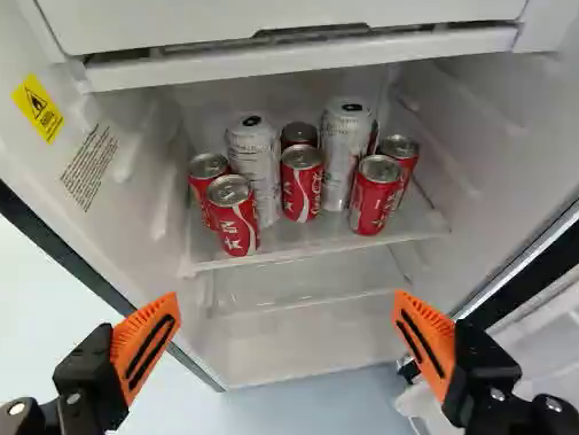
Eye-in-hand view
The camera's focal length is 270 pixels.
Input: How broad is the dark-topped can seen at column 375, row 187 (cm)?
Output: 5.5 cm
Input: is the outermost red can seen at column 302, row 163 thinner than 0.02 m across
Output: no
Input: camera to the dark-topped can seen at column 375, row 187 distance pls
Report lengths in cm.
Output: 33.4 cm
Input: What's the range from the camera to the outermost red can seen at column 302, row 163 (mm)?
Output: 354 mm
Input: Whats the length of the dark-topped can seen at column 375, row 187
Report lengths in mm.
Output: 108 mm
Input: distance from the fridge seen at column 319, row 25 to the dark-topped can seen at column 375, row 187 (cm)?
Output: 19.0 cm
